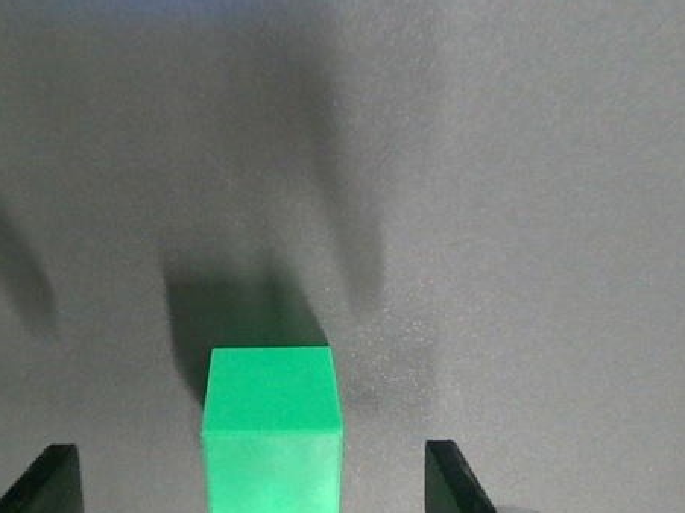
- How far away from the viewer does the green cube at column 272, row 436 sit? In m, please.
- The green cube at column 272, row 436 sits about 0.142 meters away.
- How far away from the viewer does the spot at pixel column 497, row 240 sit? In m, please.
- The spot at pixel column 497, row 240 sits about 0.160 meters away.
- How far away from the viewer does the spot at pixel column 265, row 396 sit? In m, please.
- The spot at pixel column 265, row 396 sits about 0.151 meters away.
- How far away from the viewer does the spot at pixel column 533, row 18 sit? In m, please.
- The spot at pixel column 533, row 18 sits about 0.135 meters away.
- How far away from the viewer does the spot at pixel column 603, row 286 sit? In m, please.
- The spot at pixel column 603, row 286 sits about 0.170 meters away.
